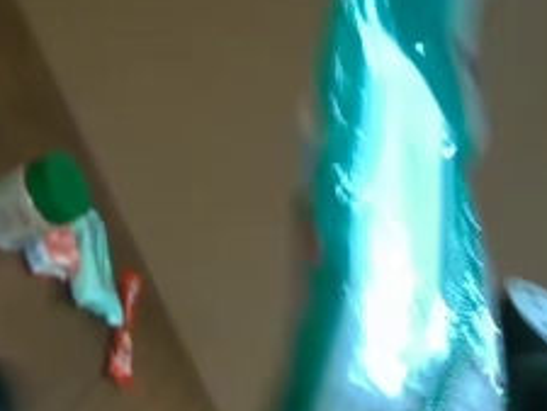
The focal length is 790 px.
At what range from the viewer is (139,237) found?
3.231ft

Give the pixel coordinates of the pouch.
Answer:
(390,288)

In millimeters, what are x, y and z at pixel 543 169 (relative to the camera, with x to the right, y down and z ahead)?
(298, -42, 874)

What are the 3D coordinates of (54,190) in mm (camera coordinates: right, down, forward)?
(-190, -14, 687)

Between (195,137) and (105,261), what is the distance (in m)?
0.188

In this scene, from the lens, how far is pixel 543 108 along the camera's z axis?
2.822 feet

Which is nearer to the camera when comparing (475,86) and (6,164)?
(6,164)

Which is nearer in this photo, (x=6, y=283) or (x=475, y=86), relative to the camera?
(x=6, y=283)

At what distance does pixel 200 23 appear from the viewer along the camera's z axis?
91.2cm

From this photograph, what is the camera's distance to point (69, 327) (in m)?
0.764

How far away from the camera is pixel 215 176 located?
950 millimetres

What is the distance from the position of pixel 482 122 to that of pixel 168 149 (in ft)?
1.209

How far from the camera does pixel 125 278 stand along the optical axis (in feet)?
2.968

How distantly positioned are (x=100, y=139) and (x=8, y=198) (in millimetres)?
289

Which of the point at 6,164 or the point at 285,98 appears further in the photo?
the point at 285,98

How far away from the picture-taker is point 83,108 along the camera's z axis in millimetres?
962

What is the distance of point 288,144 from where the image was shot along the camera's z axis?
3.031 ft

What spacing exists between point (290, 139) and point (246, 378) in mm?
300
